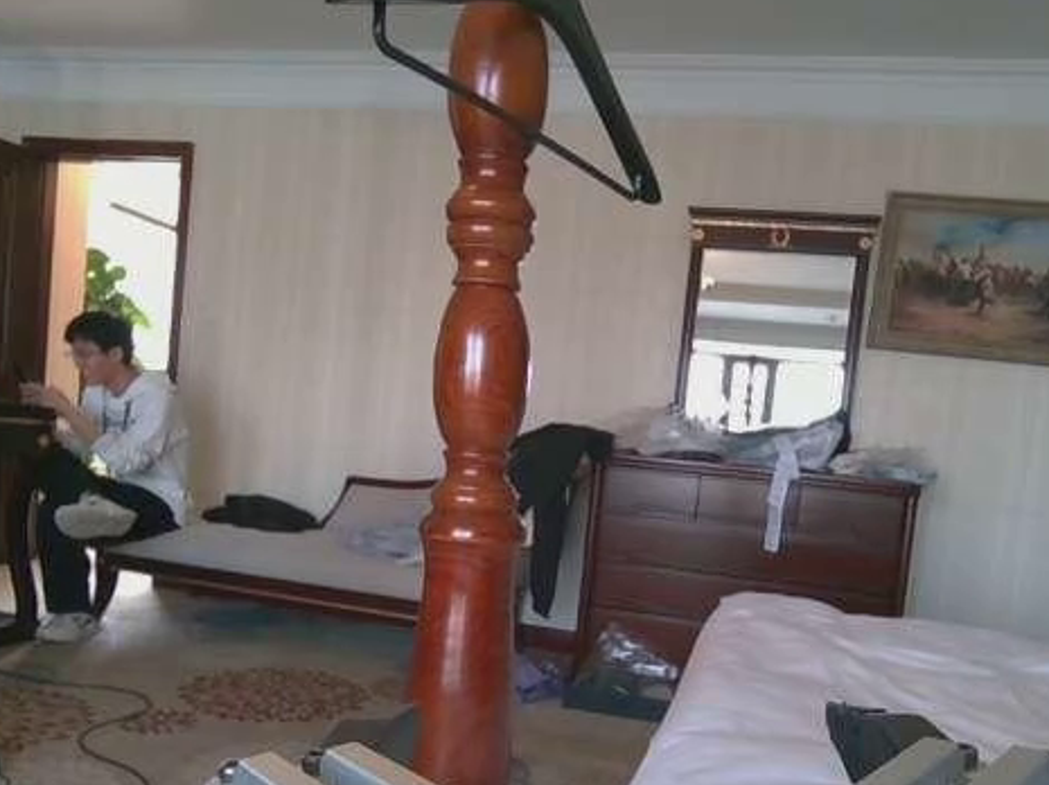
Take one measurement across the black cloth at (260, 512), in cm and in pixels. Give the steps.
Real span ≈ 44.2 cm
Edges: (216, 505), (317, 521)
Span in pixels = √((317 − 216)² + (521 − 505)²) = 102 px
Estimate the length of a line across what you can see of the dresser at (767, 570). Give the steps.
Real span ≈ 115.0 cm
Edges: (586, 552), (905, 584)
Span in pixels = √((905 − 586)² + (584 − 552)²) = 321 px
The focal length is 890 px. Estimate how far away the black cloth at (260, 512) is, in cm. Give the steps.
Depth = focal length × real span ÷ span in pixels = 890 × 44.2 ÷ 102 = 385.7 cm
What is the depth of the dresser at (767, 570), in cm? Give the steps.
Depth = focal length × real span ÷ span in pixels = 890 × 115.0 ÷ 321 = 318.8 cm
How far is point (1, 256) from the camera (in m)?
4.215
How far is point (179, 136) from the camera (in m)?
4.166
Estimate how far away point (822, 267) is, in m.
3.538
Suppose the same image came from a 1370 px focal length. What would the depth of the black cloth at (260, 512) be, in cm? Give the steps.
Depth = focal length × real span ÷ span in pixels = 1370 × 44.2 ÷ 102 = 593.7 cm
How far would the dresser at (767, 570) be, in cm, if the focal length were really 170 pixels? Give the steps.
Depth = focal length × real span ÷ span in pixels = 170 × 115.0 ÷ 321 = 60.9 cm
